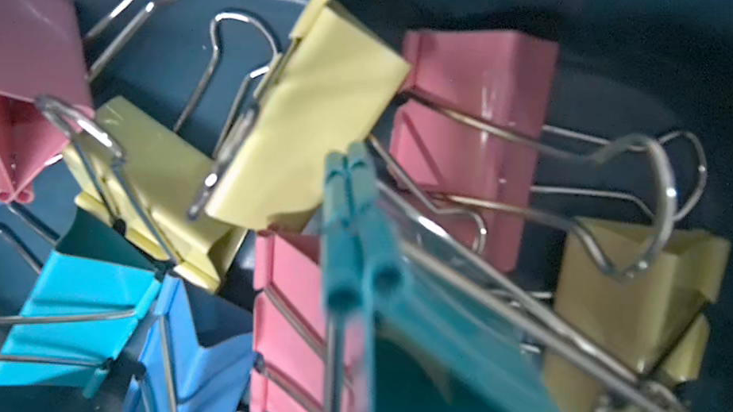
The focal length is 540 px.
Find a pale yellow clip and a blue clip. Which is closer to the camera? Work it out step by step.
Pale yellow clip: pixel (331, 91), depth: about 11.7 cm
Blue clip: pixel (98, 273), depth: about 15.2 cm
Compare the depths: 11.7 < 15.2
Closer to the camera: pale yellow clip
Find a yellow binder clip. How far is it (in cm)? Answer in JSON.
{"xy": [167, 164], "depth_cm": 14.4}
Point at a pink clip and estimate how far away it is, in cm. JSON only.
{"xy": [24, 48], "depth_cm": 13.2}
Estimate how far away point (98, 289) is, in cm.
15.5
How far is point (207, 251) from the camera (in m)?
0.13
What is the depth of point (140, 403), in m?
0.17
